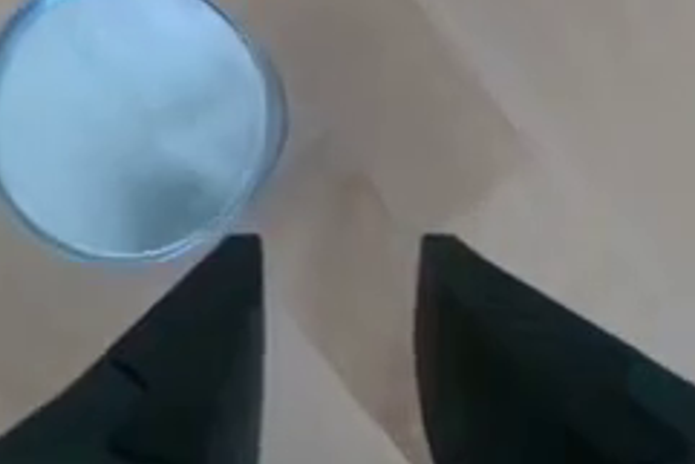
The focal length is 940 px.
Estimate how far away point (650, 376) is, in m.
0.072
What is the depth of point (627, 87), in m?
0.295
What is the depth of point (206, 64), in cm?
20.9
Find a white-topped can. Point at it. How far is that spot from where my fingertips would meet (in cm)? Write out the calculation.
Where the fingertips would meet: at (327, 292), depth ≈ 10.9 cm
White-topped can: at (128, 151), depth ≈ 21.1 cm
Ahead = object depth − fingertip depth = 21.1 − 10.9 = 10.2 cm
Right of the fingertips ≈ -3.5 cm
Down from the fingertips ≈ -1.4 cm
Total distance = √(ahead² + right² + down²) = √(10.2² + (-3.5)² + (-1.4)²) = 10.9 cm
